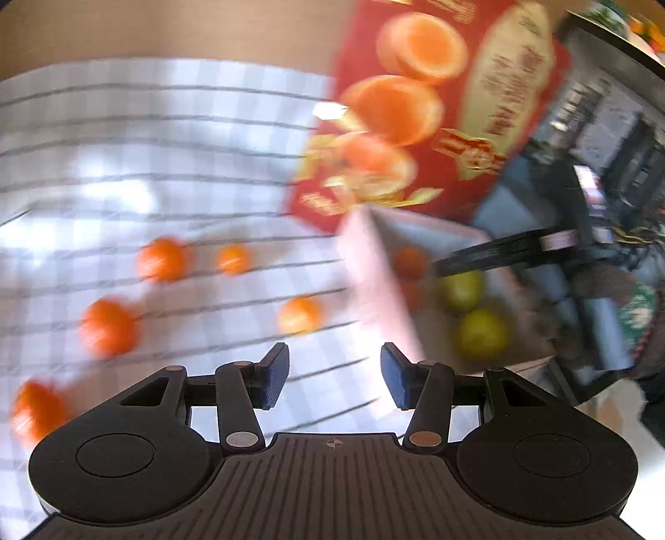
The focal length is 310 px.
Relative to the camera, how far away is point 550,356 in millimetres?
266

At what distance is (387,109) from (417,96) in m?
0.032

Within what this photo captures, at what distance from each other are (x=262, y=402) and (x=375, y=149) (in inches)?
10.27

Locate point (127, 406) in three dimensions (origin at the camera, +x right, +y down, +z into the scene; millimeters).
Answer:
(-56, 36, 65)

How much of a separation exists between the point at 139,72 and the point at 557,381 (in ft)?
1.979

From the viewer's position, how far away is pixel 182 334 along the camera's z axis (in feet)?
0.741

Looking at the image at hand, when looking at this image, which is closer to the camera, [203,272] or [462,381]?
[462,381]

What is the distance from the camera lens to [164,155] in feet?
0.811

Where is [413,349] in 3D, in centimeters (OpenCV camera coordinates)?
(5.8, 5.4, 21.1)

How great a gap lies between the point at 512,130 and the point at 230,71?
314 millimetres

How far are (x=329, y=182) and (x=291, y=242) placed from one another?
0.256 ft

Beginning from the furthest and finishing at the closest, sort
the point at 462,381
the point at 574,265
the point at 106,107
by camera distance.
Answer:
the point at 106,107
the point at 574,265
the point at 462,381

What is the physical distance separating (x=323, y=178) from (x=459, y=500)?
31.6 cm

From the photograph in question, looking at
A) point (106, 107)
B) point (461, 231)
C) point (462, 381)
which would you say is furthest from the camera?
point (461, 231)

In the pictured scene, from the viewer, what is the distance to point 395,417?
0.792 feet

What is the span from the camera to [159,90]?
0.232 meters

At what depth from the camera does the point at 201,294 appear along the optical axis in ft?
0.842

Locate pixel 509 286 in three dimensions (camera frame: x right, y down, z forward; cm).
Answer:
(21.8, 1.5, 33.9)

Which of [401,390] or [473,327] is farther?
[473,327]

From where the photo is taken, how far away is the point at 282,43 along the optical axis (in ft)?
0.814

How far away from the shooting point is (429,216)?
355 mm

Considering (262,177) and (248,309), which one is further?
(262,177)

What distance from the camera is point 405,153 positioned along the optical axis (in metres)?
0.290
